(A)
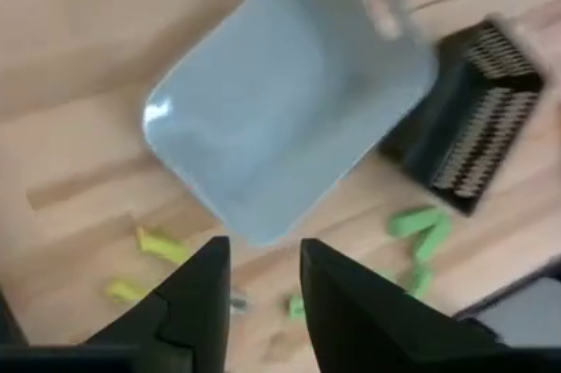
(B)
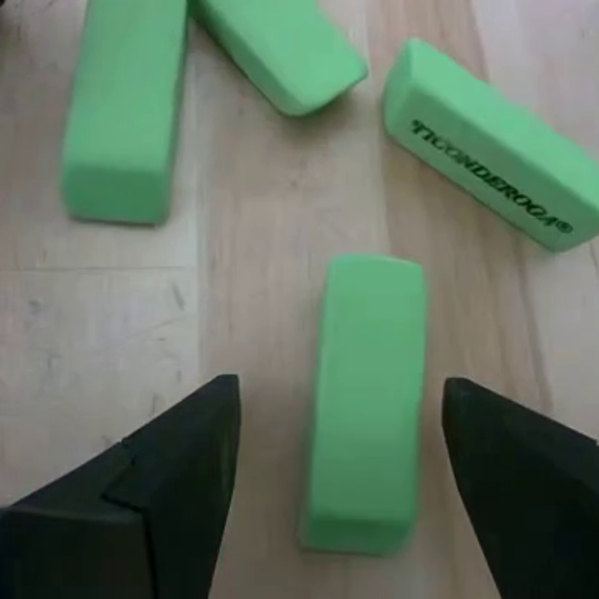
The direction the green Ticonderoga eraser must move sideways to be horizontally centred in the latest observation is left.
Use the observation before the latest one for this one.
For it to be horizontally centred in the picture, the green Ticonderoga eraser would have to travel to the left.
